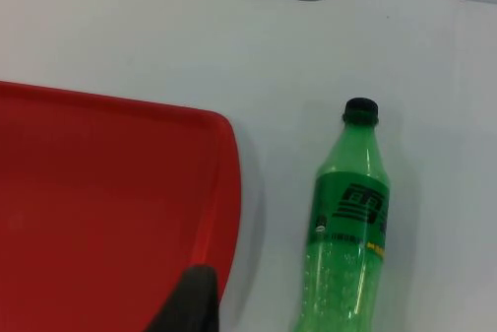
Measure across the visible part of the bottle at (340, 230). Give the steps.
Actual size ≈ 5.9 cm
Edges: (308, 228), (385, 235)
Size in the image = √((385 − 308)² + (235 − 228)²) = 77 px
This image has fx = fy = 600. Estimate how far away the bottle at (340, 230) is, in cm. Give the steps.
Depth = focal length × actual size ÷ size in the image = 600 × 5.9 ÷ 77 = 46.0 cm
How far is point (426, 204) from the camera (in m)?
0.524
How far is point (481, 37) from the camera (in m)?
0.610
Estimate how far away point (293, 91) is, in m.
0.585
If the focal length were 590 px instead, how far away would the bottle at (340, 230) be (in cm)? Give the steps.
Depth = focal length × actual size ÷ size in the image = 590 × 5.9 ÷ 77 = 45.2 cm
